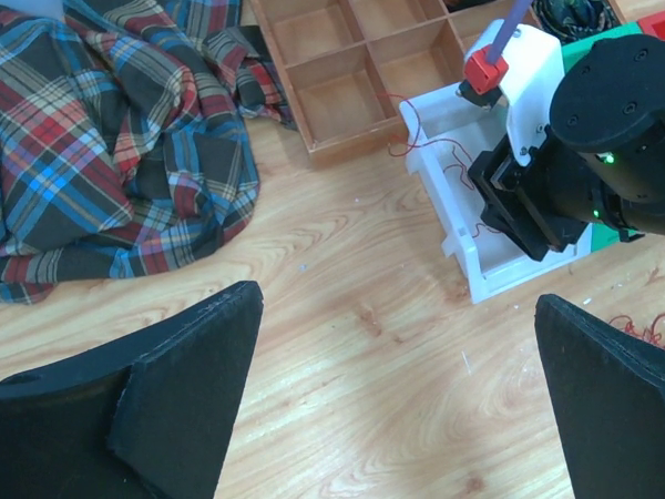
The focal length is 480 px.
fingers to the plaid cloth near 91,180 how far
about 366 millimeters
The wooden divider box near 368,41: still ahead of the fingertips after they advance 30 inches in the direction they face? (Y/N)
N
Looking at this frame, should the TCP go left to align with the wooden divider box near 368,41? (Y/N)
Y
